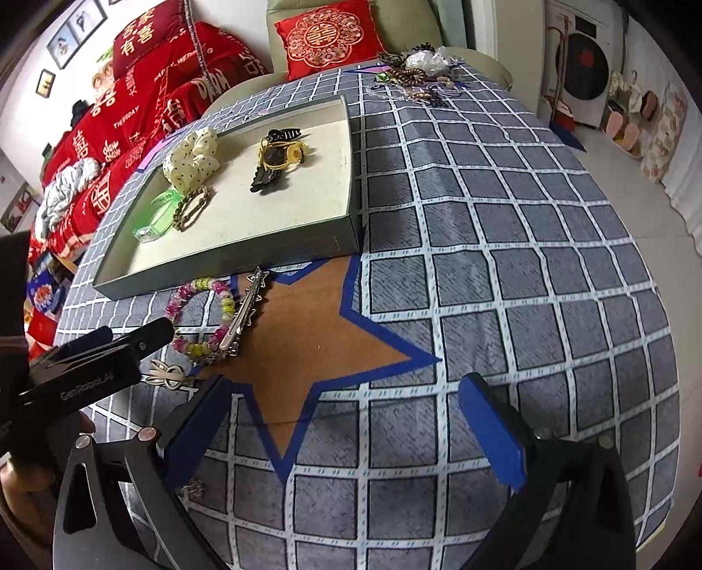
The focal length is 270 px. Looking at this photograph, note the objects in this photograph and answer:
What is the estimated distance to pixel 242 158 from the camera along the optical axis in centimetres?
27.1

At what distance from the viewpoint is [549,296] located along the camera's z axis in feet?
0.420

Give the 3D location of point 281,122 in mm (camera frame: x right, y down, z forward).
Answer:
(-73, -210, 264)

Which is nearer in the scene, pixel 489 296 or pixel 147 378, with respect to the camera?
pixel 489 296

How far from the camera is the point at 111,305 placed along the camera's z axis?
225 mm

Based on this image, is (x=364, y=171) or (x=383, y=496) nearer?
(x=383, y=496)

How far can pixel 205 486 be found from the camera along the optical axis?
123 mm

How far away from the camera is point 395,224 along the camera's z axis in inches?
6.96

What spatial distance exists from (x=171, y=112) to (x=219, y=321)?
3.494 ft

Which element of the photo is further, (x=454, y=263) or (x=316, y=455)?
(x=454, y=263)

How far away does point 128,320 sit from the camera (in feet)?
0.665

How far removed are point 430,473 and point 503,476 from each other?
0.053m

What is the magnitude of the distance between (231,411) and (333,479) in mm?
72

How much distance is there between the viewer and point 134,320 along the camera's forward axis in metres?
0.199

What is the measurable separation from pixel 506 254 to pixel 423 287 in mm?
61

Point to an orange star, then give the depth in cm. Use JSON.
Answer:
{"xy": [316, 347], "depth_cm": 15.0}

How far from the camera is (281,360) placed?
0.496ft

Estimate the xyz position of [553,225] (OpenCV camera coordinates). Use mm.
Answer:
(154, -55, 149)
